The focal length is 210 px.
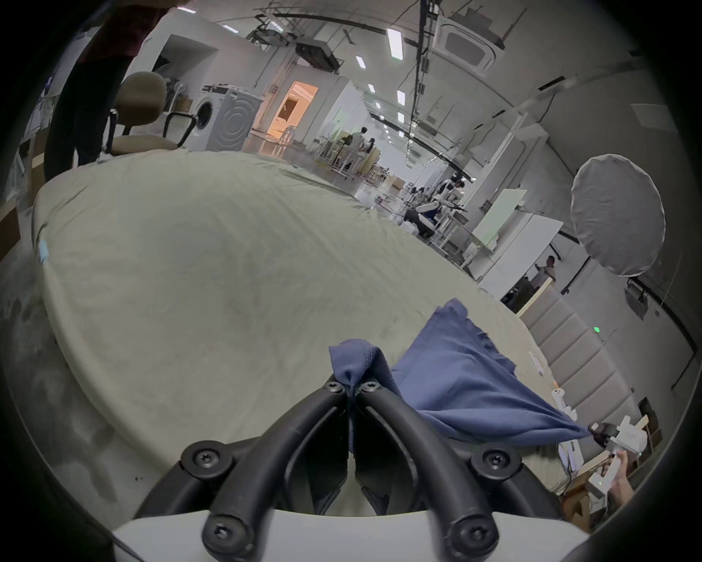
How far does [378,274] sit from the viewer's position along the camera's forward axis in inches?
18.49

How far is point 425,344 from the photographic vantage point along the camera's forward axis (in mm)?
334

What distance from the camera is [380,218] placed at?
0.941 metres

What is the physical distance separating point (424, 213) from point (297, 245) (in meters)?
4.199

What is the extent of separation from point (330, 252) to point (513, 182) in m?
6.938

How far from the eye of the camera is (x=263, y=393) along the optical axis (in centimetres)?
16.0

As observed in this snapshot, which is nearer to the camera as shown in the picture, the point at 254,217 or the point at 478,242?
the point at 254,217

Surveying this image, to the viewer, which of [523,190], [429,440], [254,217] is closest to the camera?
[429,440]

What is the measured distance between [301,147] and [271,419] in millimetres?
7501

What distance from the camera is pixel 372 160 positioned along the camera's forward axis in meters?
6.067

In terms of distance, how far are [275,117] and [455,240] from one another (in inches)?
276.69

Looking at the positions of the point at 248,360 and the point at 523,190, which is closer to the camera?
the point at 248,360

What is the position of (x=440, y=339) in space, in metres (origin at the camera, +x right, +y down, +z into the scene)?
(0.169, 0.110, 0.365)

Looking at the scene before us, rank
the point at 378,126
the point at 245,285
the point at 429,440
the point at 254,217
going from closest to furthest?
the point at 429,440, the point at 245,285, the point at 254,217, the point at 378,126

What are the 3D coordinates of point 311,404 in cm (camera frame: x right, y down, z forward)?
(-1.7, 5.1, 7.6)

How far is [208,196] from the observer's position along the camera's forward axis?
357mm

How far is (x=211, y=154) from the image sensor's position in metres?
0.571

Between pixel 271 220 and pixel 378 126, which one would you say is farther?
pixel 378 126

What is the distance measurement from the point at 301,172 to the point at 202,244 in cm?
79.6

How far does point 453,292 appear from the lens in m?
0.690

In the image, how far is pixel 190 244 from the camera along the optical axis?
0.240 metres

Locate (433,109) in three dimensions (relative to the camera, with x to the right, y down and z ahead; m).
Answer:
(3.006, -6.343, 5.546)

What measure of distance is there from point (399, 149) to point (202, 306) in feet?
25.976
